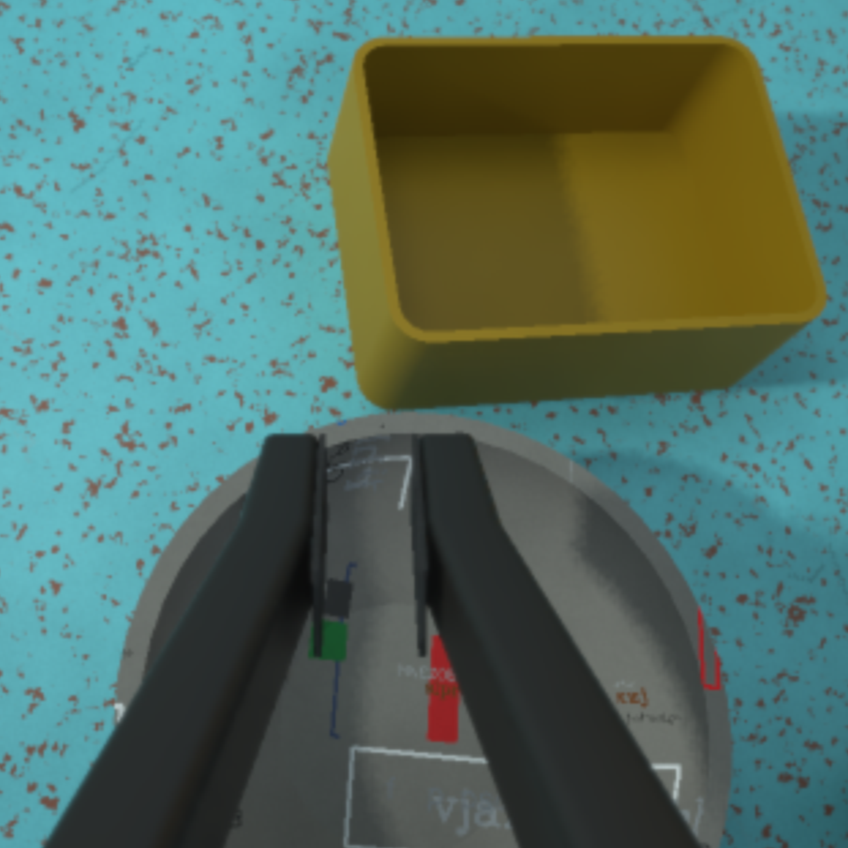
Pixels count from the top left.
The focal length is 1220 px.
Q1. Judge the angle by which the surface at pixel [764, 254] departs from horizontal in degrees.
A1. 90

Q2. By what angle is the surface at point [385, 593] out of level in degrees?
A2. 31

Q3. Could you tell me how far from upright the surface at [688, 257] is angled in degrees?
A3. 90

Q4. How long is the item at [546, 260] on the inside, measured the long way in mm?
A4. 82

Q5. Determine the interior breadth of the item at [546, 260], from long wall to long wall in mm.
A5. 62

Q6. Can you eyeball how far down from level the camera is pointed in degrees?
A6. 67

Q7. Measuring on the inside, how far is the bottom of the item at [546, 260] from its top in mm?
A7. 33

